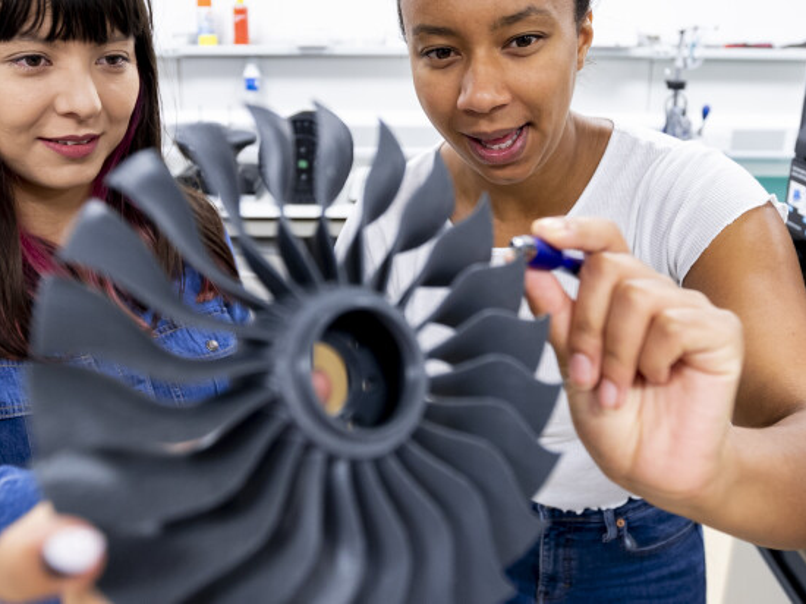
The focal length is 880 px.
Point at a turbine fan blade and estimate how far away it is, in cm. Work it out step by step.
Pixel: (154, 480)
Endpoints: (50, 500), (285, 425)
Size in the image = √((285 − 50)² + (500 − 425)²) = 247 px
Actual size ≈ 10.2 cm
Depth = focal length × actual size ÷ size in the image = 880 × 10.2 ÷ 247 = 36.3 cm
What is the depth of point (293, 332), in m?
0.397
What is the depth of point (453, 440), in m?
0.421
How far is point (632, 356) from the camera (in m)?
0.493
